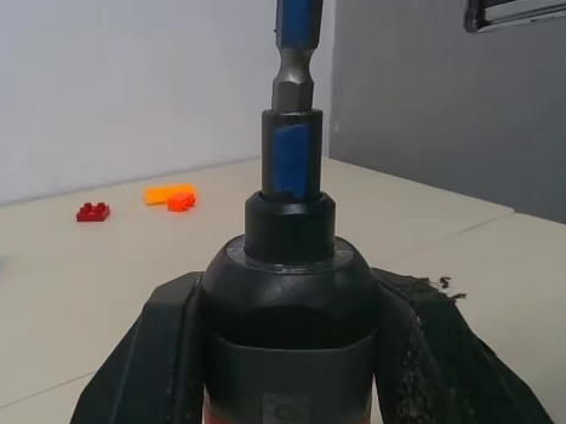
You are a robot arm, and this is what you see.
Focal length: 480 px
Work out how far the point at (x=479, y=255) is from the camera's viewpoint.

45.9 cm

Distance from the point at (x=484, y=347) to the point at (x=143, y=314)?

5.1 cm

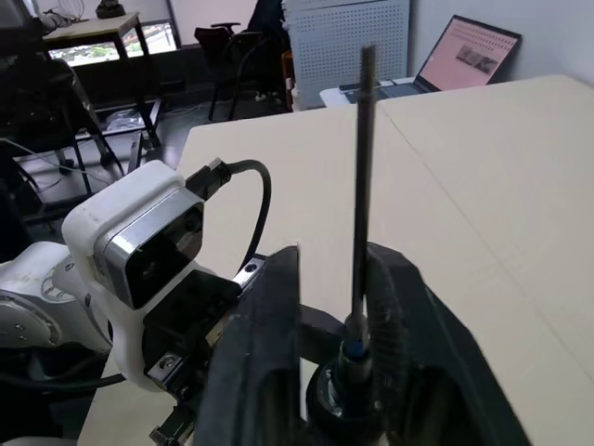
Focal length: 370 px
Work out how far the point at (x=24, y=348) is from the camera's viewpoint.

25.0 cm

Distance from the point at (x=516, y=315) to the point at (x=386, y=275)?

29.8 cm

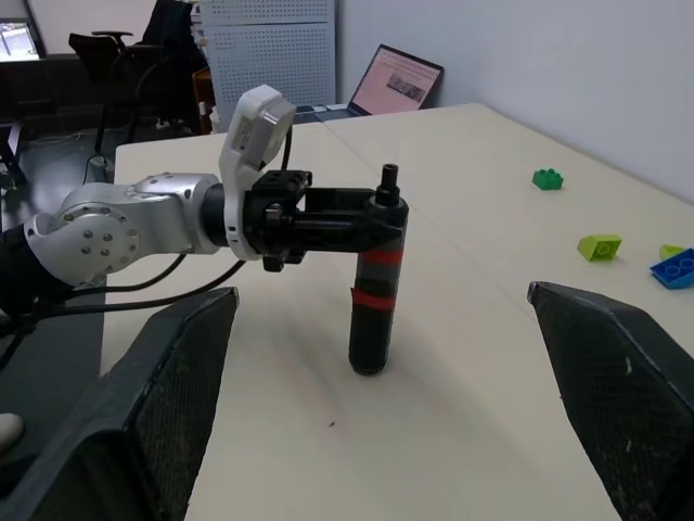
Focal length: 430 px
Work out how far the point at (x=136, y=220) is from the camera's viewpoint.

28.6 cm

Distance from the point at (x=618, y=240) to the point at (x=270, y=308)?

38.7 cm

